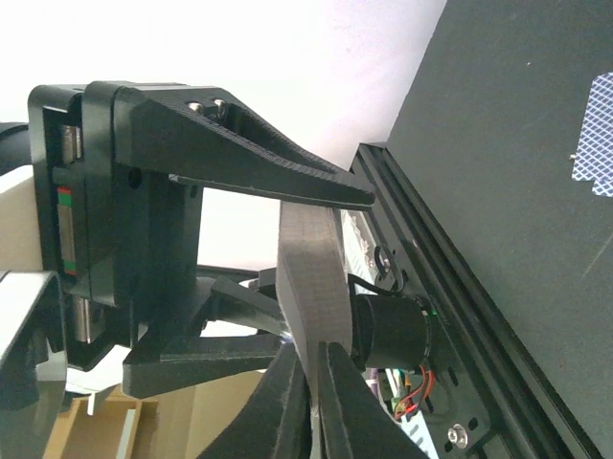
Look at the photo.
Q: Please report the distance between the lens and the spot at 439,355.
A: 12.0 in
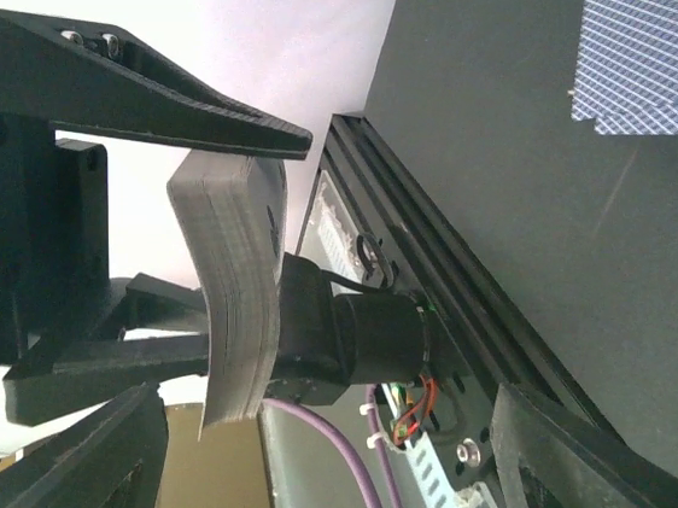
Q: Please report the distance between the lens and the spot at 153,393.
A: 3.5 in
